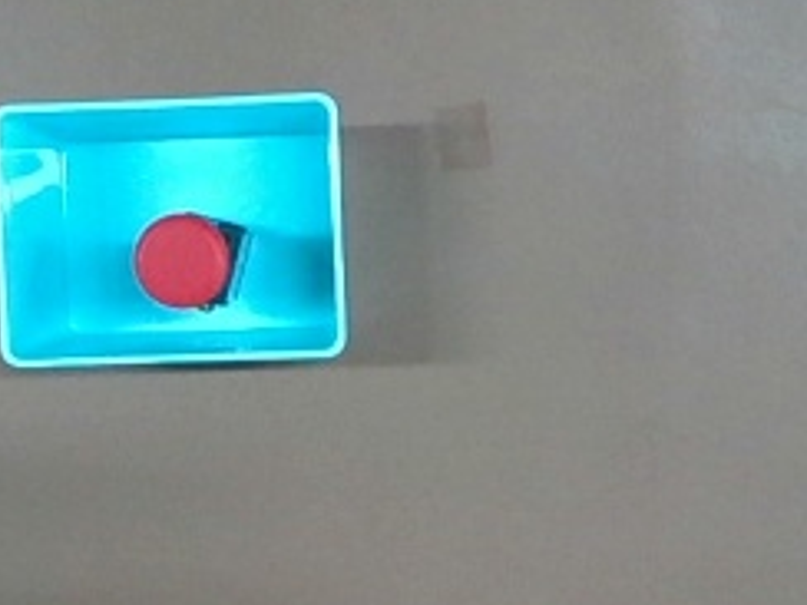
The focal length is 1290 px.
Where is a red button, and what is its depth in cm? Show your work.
Position in the image: (186, 256)
Opposite edges: (137, 259), (233, 259)
Span in pixels = 233 - 137 = 96 px
Physical span ≈ 3.9 cm
Depth = focal length * physical span / span in pixels = 1290 * 3.9 / 96 = 52.4 cm
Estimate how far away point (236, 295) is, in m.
0.59
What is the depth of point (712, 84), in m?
0.59
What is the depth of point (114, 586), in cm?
60.9
